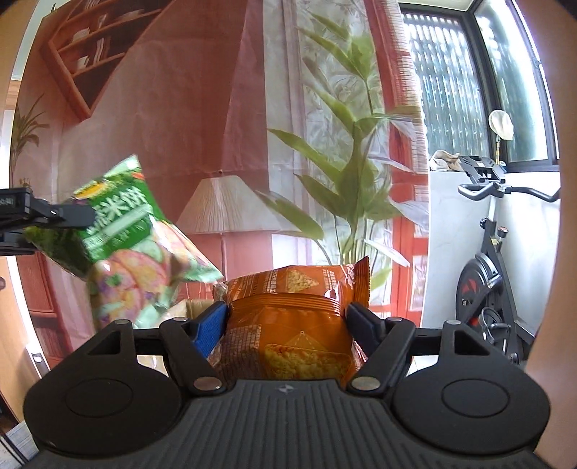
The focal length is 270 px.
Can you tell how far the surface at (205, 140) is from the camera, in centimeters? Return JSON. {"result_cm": 53.3}
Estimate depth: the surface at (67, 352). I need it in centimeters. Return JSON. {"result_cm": 58.2}
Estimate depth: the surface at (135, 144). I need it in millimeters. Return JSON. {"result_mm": 522}
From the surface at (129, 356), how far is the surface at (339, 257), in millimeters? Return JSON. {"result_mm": 553}
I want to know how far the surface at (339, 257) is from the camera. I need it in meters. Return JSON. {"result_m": 0.592}
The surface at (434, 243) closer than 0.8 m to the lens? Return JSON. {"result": false}
